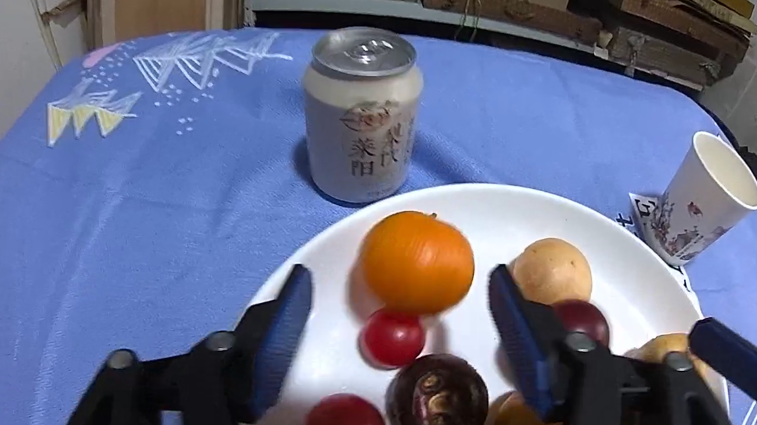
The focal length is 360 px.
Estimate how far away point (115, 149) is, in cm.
22.0
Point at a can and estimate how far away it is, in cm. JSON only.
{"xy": [363, 117], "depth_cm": 17.0}
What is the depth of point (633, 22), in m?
0.93
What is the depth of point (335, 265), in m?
0.16
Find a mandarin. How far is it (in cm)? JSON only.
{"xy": [416, 262], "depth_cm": 13.0}
